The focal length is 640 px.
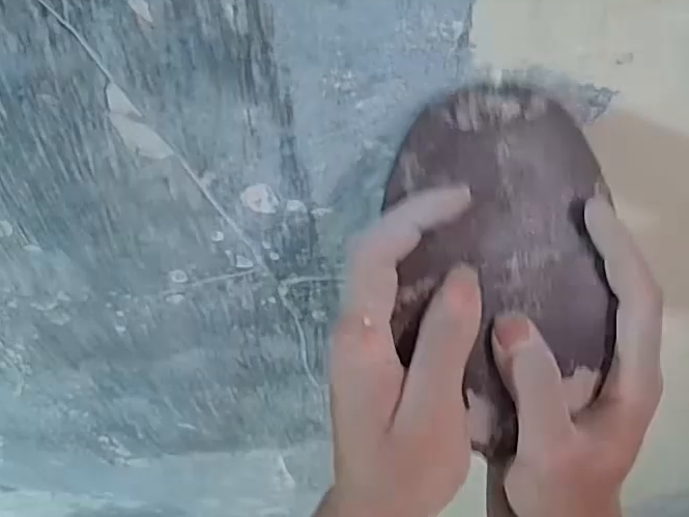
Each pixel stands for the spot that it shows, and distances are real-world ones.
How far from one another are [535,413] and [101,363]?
13.10 inches

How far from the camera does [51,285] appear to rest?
37.5cm

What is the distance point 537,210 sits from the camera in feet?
0.859

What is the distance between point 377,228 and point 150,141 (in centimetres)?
11.7

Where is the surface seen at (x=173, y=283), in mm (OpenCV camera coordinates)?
(-104, 12, 378)

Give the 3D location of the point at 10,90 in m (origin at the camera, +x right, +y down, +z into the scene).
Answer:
(-0.151, -0.079, 0.250)

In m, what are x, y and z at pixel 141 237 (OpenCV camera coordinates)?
(-0.113, -0.015, 0.344)

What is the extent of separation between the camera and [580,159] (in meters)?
0.258

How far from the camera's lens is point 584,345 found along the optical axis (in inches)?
10.50

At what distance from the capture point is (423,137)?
264 mm

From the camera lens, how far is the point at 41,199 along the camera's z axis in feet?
1.016

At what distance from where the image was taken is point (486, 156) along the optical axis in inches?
10.33

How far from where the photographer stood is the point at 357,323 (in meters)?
0.255

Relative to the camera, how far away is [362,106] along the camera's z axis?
273mm

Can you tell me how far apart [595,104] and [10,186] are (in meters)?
0.288
